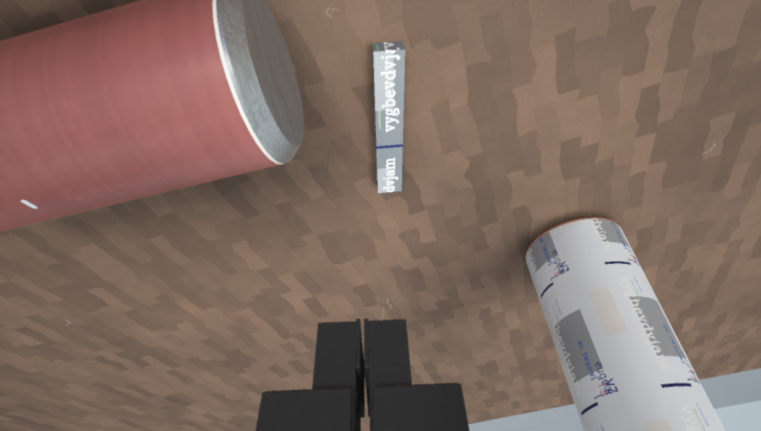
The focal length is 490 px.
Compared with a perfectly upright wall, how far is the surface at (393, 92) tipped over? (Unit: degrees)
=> 90
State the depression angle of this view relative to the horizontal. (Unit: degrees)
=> 39
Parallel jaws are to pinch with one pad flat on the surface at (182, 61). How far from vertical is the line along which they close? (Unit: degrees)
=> 50
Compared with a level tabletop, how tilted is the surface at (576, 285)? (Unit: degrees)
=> 90
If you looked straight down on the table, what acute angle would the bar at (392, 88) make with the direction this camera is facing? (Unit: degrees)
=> 4
